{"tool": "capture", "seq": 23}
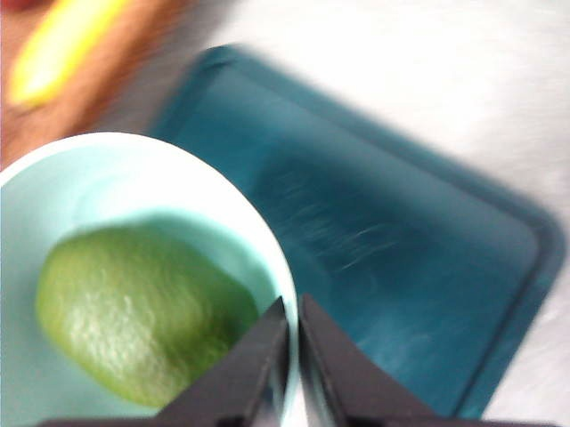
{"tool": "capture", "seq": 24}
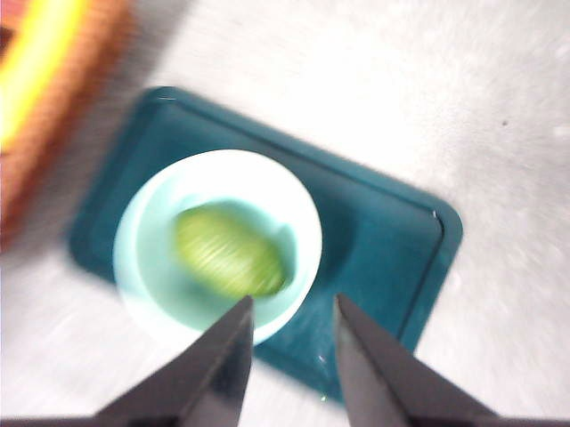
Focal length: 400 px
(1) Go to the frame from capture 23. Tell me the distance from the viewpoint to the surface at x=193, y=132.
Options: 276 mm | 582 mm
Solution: 276 mm
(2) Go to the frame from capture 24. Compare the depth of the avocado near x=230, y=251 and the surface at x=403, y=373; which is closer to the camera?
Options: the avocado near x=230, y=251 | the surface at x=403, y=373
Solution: the surface at x=403, y=373
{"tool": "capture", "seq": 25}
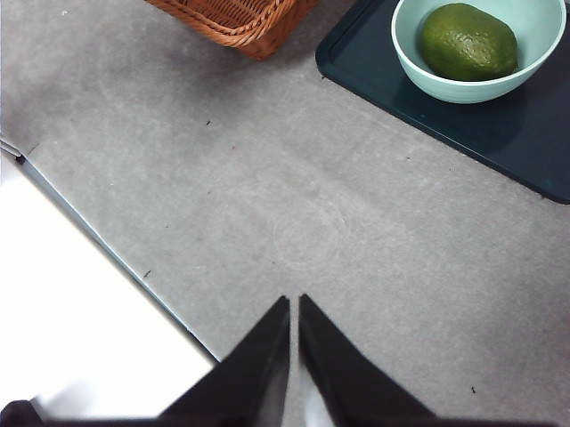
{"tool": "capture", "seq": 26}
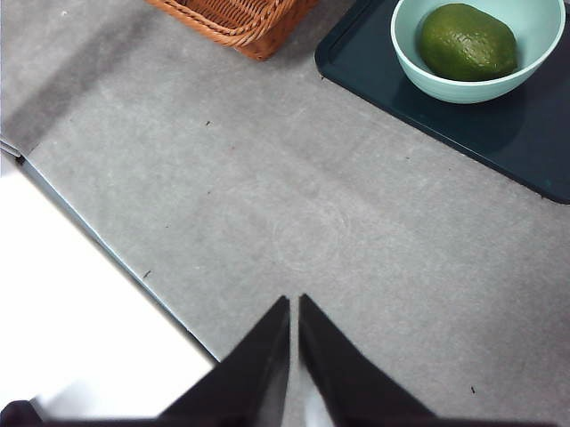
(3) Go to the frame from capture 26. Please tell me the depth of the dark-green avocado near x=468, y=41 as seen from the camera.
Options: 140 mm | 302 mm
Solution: 302 mm
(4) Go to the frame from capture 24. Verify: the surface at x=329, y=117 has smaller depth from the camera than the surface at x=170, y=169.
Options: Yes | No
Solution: No
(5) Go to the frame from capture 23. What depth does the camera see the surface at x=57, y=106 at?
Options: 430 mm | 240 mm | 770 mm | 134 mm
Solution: 240 mm
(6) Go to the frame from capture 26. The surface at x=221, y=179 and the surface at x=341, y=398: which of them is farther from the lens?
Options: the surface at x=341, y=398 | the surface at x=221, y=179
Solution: the surface at x=221, y=179
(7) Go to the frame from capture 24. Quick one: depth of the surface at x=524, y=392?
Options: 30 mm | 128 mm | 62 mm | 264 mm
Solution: 264 mm
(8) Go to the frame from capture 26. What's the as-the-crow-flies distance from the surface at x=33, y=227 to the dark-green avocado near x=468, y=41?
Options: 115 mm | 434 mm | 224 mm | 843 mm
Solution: 434 mm
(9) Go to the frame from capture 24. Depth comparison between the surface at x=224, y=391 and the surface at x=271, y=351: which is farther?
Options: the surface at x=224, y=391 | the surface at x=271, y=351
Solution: the surface at x=271, y=351
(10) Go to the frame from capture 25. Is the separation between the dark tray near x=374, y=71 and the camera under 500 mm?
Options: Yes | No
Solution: Yes
